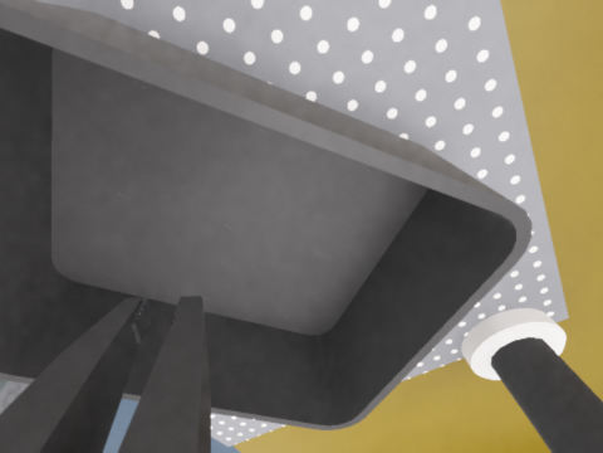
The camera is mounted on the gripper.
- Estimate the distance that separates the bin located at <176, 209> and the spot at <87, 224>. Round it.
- 0.07 meters
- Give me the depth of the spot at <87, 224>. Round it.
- 0.21 meters
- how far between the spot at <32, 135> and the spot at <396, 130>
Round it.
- 0.22 meters
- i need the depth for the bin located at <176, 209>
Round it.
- 0.22 meters
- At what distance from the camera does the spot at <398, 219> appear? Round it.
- 0.24 meters
